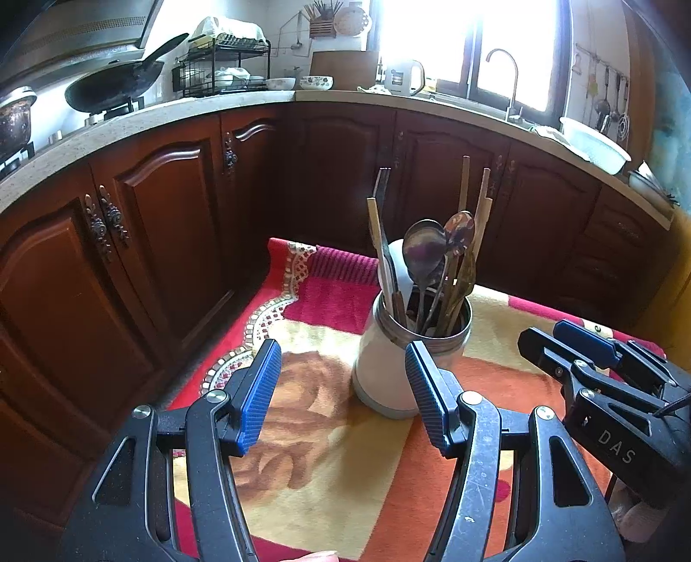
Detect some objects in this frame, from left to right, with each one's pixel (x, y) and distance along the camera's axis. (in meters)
- white bowl: [284, 83]; 1.008 m
- white bowl: [309, 82]; 0.958 m
- wooden cutting board: [349, 70]; 1.106 m
- wooden chopstick: [375, 224]; 0.176 m
- white utensil container: [380, 380]; 0.229 m
- white electric kettle: [406, 78]; 0.955 m
- metal spoon: [424, 246]; 0.205 m
- wooden chopstick: [453, 268]; 0.221 m
- metal spoon: [459, 230]; 0.202 m
- wooden chopstick: [485, 204]; 0.200 m

